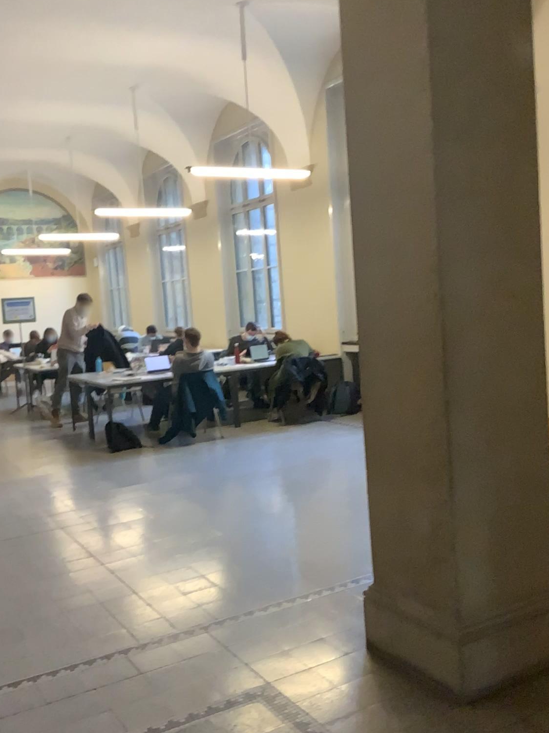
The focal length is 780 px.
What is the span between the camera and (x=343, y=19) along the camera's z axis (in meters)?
3.22

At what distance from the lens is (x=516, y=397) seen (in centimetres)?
303

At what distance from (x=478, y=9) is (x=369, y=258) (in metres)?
0.99

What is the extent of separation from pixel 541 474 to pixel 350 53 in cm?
189

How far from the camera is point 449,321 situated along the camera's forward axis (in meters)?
2.88

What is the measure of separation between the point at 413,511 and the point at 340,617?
80cm

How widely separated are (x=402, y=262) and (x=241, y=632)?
5.97 ft

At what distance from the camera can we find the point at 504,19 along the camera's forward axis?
2862mm

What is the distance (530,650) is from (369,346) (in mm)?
1350

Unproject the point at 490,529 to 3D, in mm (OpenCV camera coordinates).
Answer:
(827, 625, 3008)

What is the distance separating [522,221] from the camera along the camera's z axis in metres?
2.98

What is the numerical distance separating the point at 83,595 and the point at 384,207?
8.35 ft

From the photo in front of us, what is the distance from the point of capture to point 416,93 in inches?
112

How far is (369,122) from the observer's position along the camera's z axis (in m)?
3.11

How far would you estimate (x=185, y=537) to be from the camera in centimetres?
497

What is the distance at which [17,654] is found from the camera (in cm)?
349

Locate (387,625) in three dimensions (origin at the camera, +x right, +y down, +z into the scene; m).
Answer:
(0.47, 1.07, 3.26)

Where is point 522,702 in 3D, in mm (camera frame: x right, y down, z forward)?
(907, 1222, 2871)
